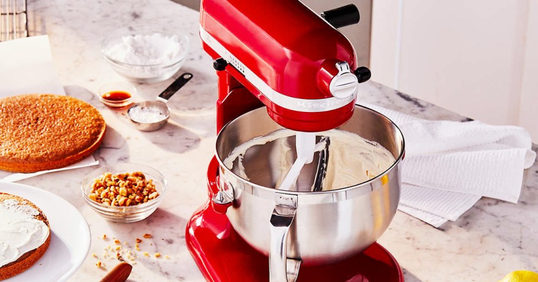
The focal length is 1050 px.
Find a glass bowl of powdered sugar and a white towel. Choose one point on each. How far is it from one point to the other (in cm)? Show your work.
Glass bowl of powdered sugar: pixel (145, 54), depth ≈ 167.7 cm
White towel: pixel (458, 165), depth ≈ 141.9 cm
Difference in the image plane ≈ 48.6 cm
Depth difference = 167.7 - 141.9 = 25.8 cm
Distance = √(difference in the image plane² + depth difference²) = √(48.6² + 25.8²) = 55.0 cm
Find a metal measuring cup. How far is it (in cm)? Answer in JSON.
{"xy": [157, 106], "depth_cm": 157.3}
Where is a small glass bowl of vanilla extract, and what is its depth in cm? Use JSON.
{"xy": [117, 94], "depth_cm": 160.3}
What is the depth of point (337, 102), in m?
1.12
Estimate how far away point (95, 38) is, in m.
1.80
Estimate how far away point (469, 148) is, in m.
1.45
